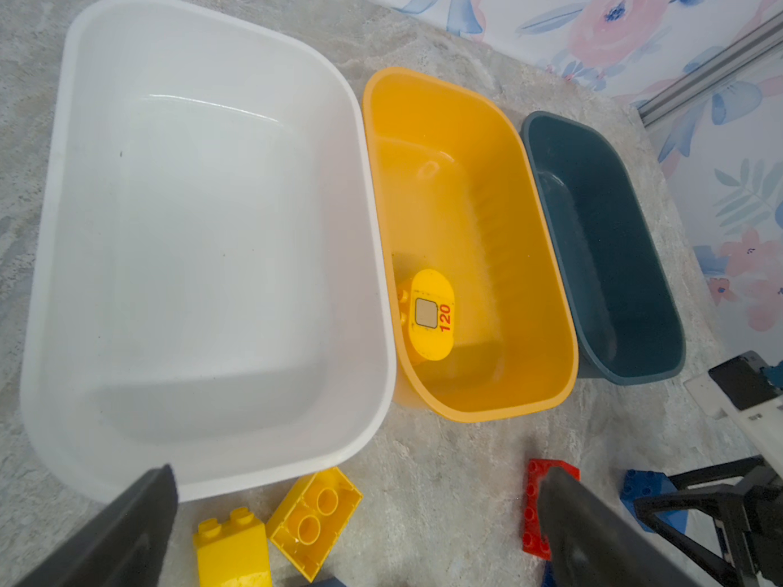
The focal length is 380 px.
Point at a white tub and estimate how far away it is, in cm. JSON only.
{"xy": [208, 356], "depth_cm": 22.8}
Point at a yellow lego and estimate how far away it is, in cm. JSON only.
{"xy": [231, 545], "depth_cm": 18.2}
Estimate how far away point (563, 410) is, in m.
0.35
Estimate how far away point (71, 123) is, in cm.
17.7
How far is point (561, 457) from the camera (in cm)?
33.5
